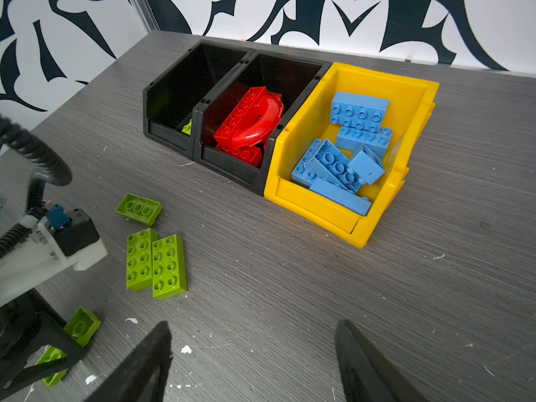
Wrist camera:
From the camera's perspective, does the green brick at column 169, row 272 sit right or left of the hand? left
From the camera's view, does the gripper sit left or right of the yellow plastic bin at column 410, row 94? left
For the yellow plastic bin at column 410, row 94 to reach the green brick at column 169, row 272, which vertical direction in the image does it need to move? down
